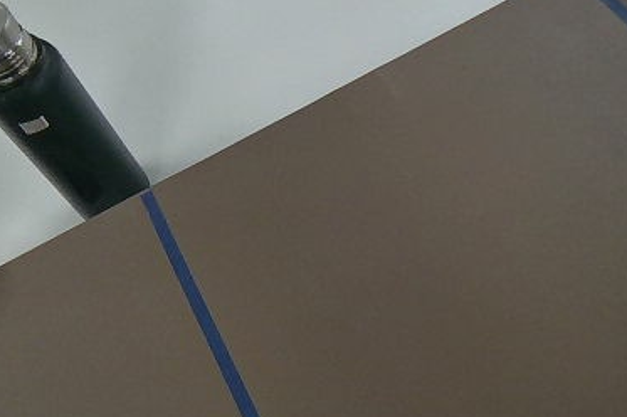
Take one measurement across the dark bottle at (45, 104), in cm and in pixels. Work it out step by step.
Real span ≈ 6.4 cm
Edge pixels: (6, 133), (78, 82)
Apparent span = √((78 − 6)² + (133 − 82)²) = 88 px
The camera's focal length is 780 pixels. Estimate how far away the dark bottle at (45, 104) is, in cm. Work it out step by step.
Depth = focal length × real span ÷ apparent span = 780 × 6.4 ÷ 88 = 56.7 cm
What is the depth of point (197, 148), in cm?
76.2
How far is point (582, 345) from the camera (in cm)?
50.0
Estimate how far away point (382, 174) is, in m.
0.587
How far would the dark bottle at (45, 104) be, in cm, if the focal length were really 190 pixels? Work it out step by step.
Depth = focal length × real span ÷ apparent span = 190 × 6.4 ÷ 88 = 13.8 cm
